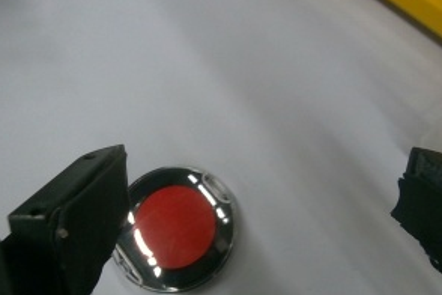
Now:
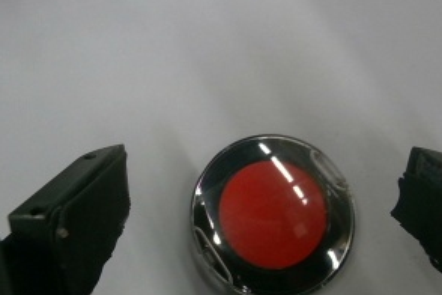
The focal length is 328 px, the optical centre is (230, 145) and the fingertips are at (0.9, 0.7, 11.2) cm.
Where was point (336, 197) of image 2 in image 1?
[222, 208]
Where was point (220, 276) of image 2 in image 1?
[134, 279]
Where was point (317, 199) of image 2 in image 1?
[208, 210]
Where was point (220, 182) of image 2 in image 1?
[137, 204]
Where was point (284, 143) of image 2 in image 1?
[183, 172]
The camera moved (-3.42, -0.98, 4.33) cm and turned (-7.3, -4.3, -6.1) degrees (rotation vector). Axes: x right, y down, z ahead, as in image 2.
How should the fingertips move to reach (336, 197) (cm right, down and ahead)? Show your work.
In image 1: (222, 208)
Lens distortion: small
With the camera's turn undone = (222, 208) rotated by (7.3, 4.3, 6.1) degrees = (242, 166)
Shift in x = 242 - 336 = -94 px
Pixels from centre = 242 - 230 = 12 px
Depth = (focal length * move right - pixels from centre * move ahead) / shift = (328 * (-3.42) - 12 * 4.33) / (-94) = (-1121.76 - 51.96) / (-94) = -1173.72 / (-94) = 12.5 cm
Right of the camera = (x - centre x) * depth / focal length = (336 - 230) * 12.5 / 328 = 4.0 cm
Down from the camera = (y - centre y) * depth / focal length = (197 - 145) * 12.5 / 328 = 2.0 cm
Offset = (right, down, depth) - fingertips = (4.0, 2.0, 12.5) - (0.9, 0.7, 11.2) = (3.1, 1.3, 1.3) cm
If I closed now, would that point be between the fingertips? maybe
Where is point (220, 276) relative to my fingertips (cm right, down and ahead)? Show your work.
In image 1: (134, 279)
Lens distortion: small
With the camera's turn undone = (134, 279) rotated by (7.3, 4.3, 6.1) degrees = (153, 222)
Shift in x = 153 - 220 = -67 px
Pixels from centre = 153 - 230 = -77 px
Depth = (focal length * move right - pixels from centre * move ahead) / shift = (328 * (-3.42) - (-77) * 4.33) / (-67) = (-1121.76 - (-333.41)) / (-67) = -788.35 / (-67) = 11.8 cm
Right of the camera = (x - centre x) * depth / focal length = (220 - 230) * 11.8 / 328 = -0.4 cm
Down from the camera = (y - centre y) * depth / focal length = (276 - 145) * 11.8 / 328 = 4.7 cm
Offset = (right, down, depth) - fingertips = (-0.4, 4.7, 11.8) - (0.9, 0.7, 11.2) = (-1.3, 4.0, 0.6) cm
If I closed now, would that point be between the fingertips? no
